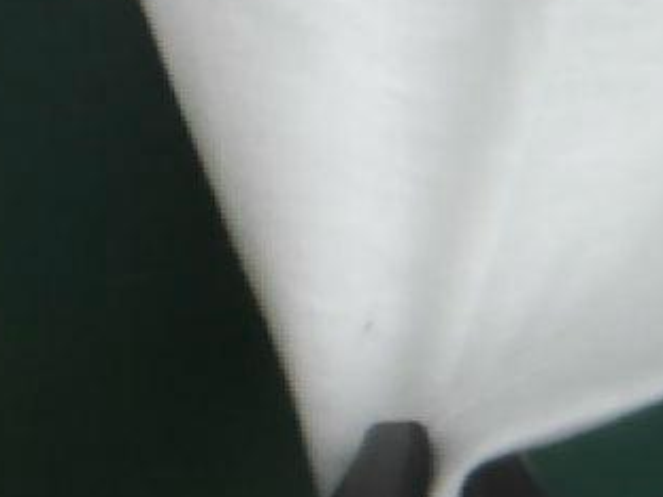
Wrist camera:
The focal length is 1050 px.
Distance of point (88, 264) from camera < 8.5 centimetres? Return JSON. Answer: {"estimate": false}
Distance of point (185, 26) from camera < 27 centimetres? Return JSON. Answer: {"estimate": true}
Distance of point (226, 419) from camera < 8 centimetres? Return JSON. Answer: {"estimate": false}
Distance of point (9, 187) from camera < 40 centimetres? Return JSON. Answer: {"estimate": true}
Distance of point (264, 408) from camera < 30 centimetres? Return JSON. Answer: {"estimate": true}
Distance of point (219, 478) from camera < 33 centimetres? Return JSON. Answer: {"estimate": true}
